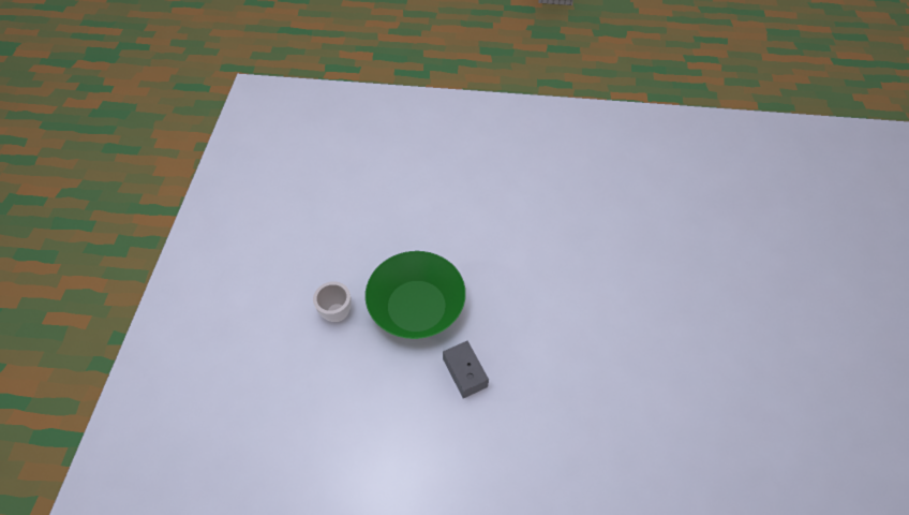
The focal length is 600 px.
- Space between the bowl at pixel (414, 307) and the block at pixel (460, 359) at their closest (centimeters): 2.4
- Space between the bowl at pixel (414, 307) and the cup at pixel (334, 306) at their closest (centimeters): 1.9
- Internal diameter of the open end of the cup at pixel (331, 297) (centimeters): 4.0
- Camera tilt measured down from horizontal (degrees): 57
